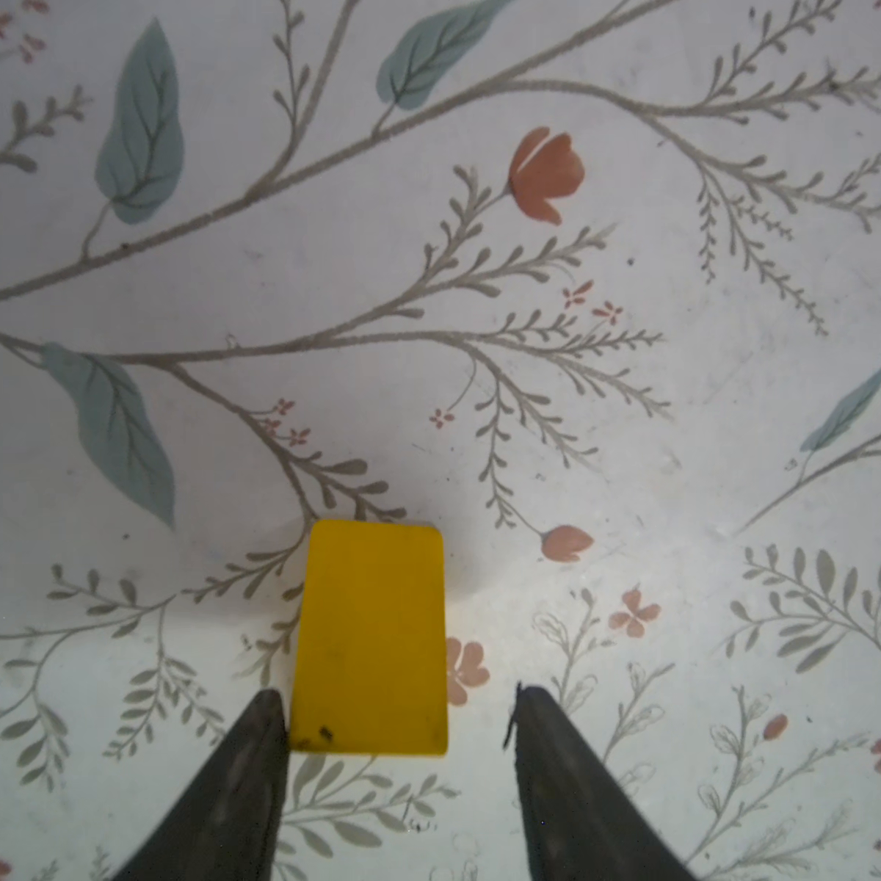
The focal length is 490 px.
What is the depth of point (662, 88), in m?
0.096
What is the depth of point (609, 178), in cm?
9.9
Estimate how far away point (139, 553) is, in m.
0.108
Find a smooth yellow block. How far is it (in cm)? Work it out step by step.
Pixel: (368, 680)
Edges: (299, 635), (445, 639)
Span in the image = sqrt((445 - 299)^2 + (639 - 635)^2) = 146 px
Real span ≈ 2.8 cm
Distance = focal length * real span / span in the image = 490 * 2.8 / 146 = 9.4 cm
